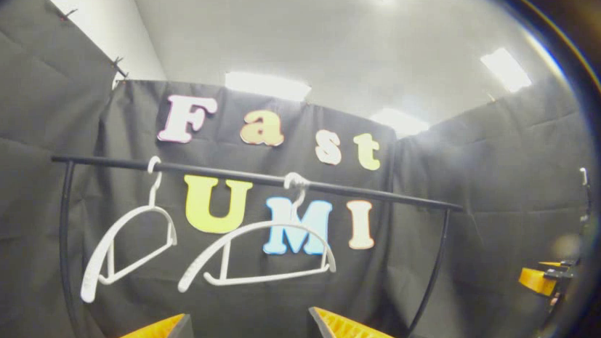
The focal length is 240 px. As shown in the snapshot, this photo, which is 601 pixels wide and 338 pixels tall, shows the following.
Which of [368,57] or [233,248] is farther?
[368,57]

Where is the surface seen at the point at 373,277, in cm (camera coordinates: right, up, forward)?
(47.7, -69.9, 121.0)

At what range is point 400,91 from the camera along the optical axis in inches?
133.40

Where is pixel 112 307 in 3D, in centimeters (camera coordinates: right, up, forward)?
(-82.1, -71.5, 60.5)

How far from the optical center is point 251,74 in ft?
11.39

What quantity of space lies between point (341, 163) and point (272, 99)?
642 millimetres

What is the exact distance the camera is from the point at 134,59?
6.225 ft

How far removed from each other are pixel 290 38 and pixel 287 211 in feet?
8.63

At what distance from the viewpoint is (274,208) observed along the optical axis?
1177 mm

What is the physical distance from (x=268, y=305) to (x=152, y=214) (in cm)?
75.8

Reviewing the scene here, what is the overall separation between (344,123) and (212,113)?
0.87 metres

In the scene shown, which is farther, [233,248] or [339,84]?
[339,84]

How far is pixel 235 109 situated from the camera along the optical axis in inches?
52.92

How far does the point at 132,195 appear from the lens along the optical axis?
89.4cm

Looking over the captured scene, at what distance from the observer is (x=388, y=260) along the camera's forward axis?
1.24 metres

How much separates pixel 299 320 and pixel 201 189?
936 millimetres

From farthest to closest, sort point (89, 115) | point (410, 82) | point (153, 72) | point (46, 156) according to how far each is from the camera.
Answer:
point (410, 82) → point (153, 72) → point (89, 115) → point (46, 156)

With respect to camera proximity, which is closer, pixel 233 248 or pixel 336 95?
pixel 233 248

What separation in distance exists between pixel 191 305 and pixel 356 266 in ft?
2.99

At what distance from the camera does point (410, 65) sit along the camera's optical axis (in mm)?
2744

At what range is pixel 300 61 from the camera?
3.10 m

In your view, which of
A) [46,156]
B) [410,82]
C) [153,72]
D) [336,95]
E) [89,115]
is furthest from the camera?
[336,95]

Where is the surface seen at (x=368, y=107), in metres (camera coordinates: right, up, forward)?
(1.323, 1.298, 4.106)
